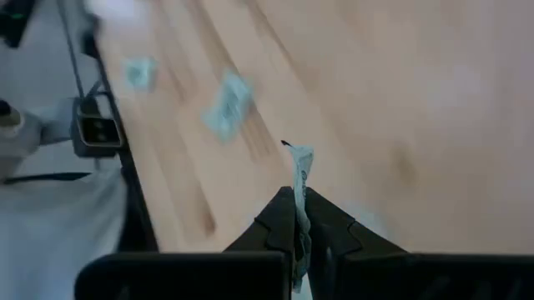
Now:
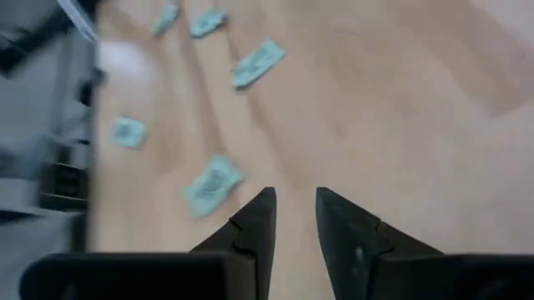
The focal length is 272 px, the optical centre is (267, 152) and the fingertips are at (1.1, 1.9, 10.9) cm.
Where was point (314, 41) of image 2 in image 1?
out of view
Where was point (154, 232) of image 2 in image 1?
[189, 164]
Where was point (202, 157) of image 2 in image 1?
[214, 78]
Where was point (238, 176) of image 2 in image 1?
[253, 89]
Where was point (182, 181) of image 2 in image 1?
[201, 107]
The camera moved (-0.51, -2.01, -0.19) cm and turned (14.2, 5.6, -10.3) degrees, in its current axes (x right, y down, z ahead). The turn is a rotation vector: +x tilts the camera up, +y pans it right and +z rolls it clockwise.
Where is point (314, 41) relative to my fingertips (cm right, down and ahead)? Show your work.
In image 1: out of view, so can't triangulate
Depth ≈ 25.9 cm
Right of the camera = (x − centre x) × depth ÷ focal length = (314 − 267) × 25.9 ÷ 272 = 4.5 cm
Down from the camera = (y − centre y) × depth ÷ focal length = (41 − 152) × 25.9 ÷ 272 = -10.6 cm
Offset = (right, down, depth) − fingertips = (4.5, -10.6, 25.9) − (1.1, 1.9, 10.9) = (3.4, -12.5, 15.0) cm
Between the fingers? no
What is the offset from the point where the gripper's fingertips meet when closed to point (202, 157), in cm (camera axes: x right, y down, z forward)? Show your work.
In image 1: (214, 78)
Lens distortion: small
With the camera's turn undone = (214, 78) rotated by (-14.2, -5.6, 10.3) degrees = (196, 136)
Disparity in y = 136 − 157 = -21 px
Pixels from centre = 136 − 152 = -16 px
Depth = (focal length × move down − pixels from centre × move ahead) ÷ disparity = (272 × (-2.01) − (-16) × (-0.19)) ÷ (-21) = (-546.72 − 3.04) ÷ (-21) = -549.76 ÷ (-21) = 26.2 cm
Right of the camera = (x − centre x) × depth ÷ focal length = (202 − 267) × 26.2 ÷ 272 = -6.3 cm
Down from the camera = (y − centre y) × depth ÷ focal length = (157 − 152) × 26.2 ÷ 272 = 0.5 cm
Offset = (right, down, depth) − fingertips = (-6.3, 0.5, 26.2) − (1.1, 1.9, 10.9) = (-7.4, -1.4, 15.3) cm
Between the fingers? no
